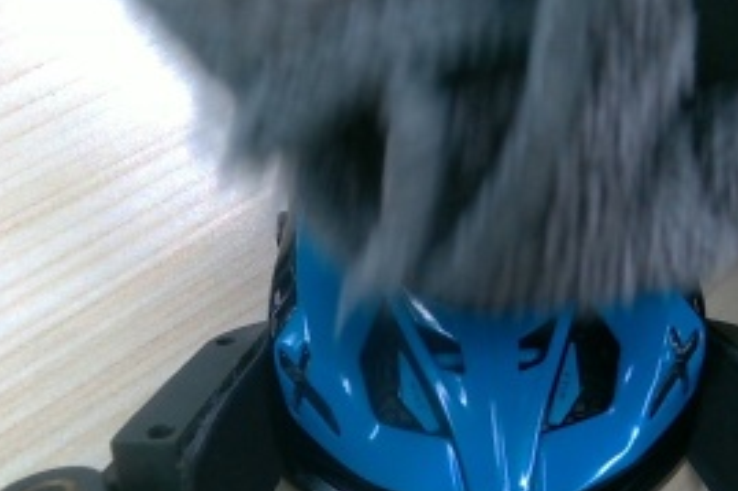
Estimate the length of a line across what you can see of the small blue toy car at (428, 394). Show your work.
Actual size: about 6.0 cm
Edges: (274, 364), (683, 445)
Apparent size = sqrt((683 - 274)^2 + (445 - 364)^2) = 417 px
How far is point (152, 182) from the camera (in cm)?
13.6
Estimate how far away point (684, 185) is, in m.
0.063
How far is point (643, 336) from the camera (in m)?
0.081
